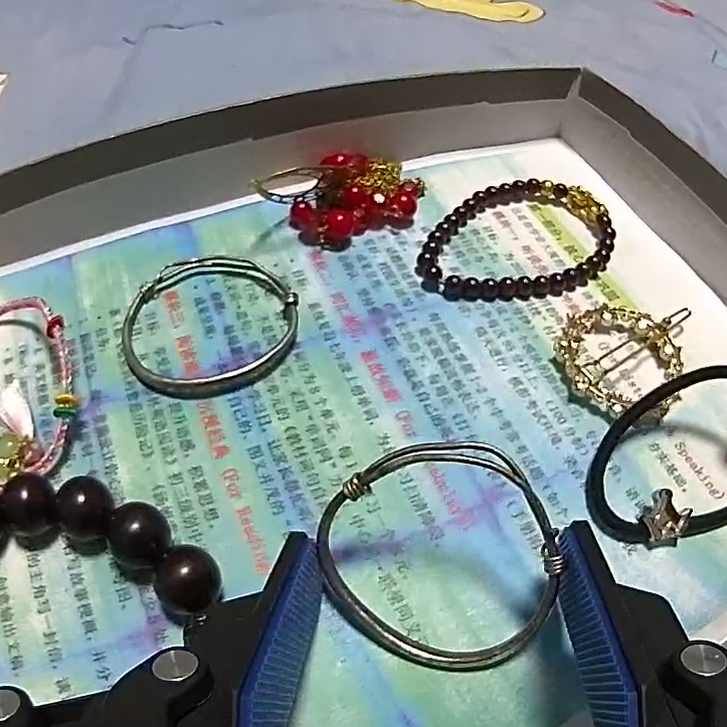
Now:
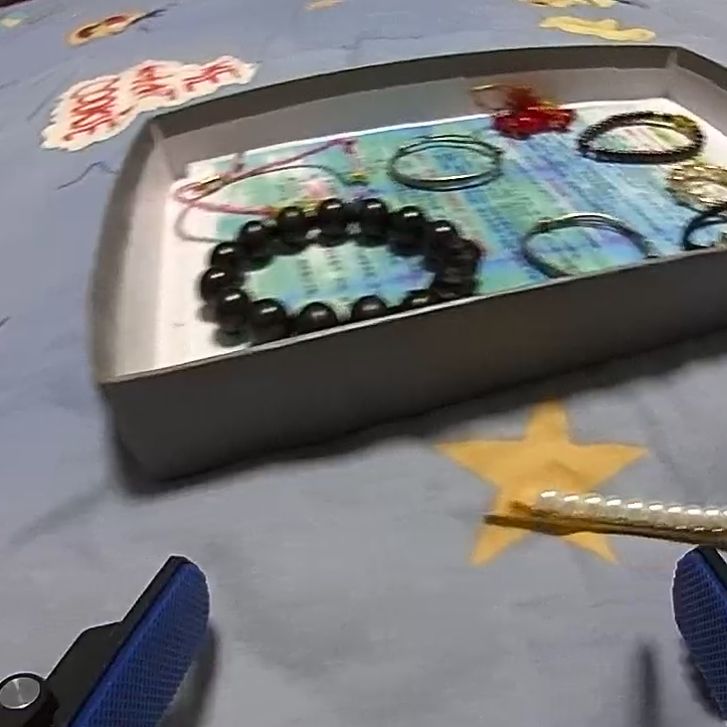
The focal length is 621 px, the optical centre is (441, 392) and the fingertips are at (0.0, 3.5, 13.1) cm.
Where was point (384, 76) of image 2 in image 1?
[135, 151]
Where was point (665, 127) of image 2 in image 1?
[556, 205]
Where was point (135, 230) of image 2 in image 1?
out of view
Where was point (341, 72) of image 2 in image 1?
[74, 151]
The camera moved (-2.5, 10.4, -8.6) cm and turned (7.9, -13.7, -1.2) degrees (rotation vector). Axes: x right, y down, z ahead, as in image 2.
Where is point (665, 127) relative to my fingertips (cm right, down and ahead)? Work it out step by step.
In image 1: (556, 205)
Lens distortion: too large to triangulate
Depth ≈ 29.3 cm
Right of the camera ≈ 11.9 cm
Down from the camera ≈ -14.1 cm
From the fingertips = (right, down, depth) - fingertips = (11.9, -14.1, 29.3) - (0.0, 3.5, 13.1) = (11.9, -17.6, 16.2) cm
Would the fingertips close on that exact spot? no
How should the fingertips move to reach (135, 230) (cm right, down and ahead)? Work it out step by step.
In image 1: out of view, so can't triangulate
Depth ≈ 20.2 cm
Right of the camera ≈ -11.2 cm
Down from the camera ≈ -5.9 cm
From the fingertips = (right, down, depth) - fingertips = (-11.2, -5.9, 20.2) - (0.0, 3.5, 13.1) = (-11.2, -9.4, 7.1) cm
Would the fingertips close on that exact spot? no
